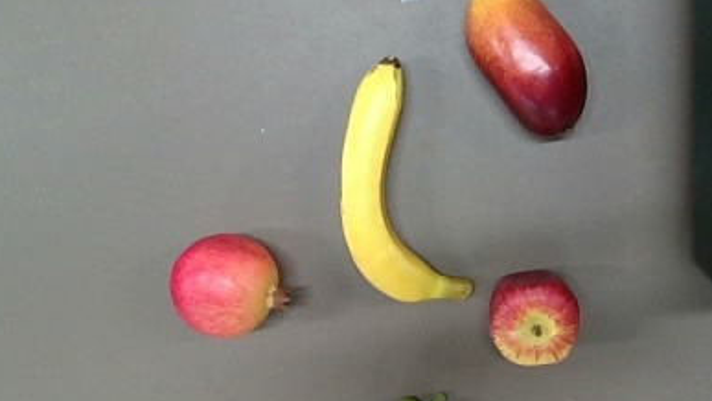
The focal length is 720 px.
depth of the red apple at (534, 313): 19.9 in
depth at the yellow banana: 21.0 in
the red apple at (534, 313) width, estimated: 2.5 in
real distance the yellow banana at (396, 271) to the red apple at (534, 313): 4.2 in
